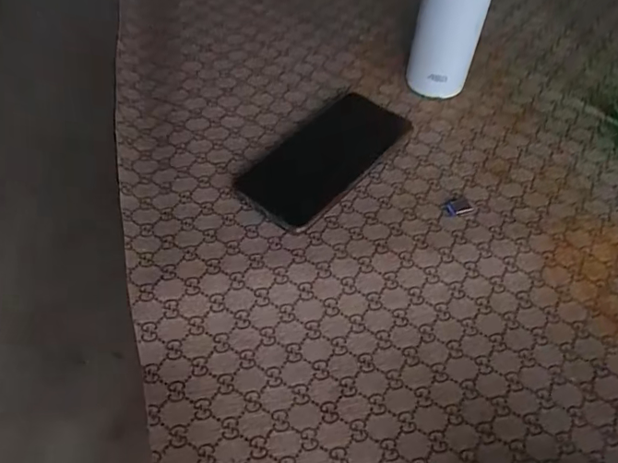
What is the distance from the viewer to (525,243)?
1.385ft

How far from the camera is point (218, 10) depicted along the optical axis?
0.750 metres

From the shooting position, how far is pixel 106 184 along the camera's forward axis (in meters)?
1.314

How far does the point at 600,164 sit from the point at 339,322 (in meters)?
0.285

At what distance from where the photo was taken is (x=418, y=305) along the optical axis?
0.396m

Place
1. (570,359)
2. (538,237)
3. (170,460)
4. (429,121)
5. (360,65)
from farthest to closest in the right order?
(360,65) > (429,121) > (538,237) > (570,359) > (170,460)

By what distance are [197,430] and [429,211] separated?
248 mm

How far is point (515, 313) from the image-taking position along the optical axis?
0.394m

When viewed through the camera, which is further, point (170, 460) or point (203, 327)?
point (203, 327)

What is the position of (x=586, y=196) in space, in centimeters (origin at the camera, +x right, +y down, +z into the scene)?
(23.7, -3.0, 45.0)

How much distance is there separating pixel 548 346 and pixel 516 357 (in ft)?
0.088

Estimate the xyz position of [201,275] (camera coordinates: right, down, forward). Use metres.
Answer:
(-0.081, 0.033, 0.399)

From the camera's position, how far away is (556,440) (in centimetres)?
34.3

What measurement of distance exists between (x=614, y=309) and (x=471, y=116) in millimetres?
221

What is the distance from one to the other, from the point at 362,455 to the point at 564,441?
0.434 ft

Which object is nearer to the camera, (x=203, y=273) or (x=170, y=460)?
(x=170, y=460)

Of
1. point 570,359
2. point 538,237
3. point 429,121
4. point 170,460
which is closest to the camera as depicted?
point 170,460

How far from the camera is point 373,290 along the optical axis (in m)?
0.400

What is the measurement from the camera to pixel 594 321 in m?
0.390

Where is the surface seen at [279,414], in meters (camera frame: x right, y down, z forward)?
(-0.020, 0.122, 0.351)

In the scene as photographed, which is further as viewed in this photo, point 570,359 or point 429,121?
point 429,121

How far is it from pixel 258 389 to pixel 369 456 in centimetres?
8.4

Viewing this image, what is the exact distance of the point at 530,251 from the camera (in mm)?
418
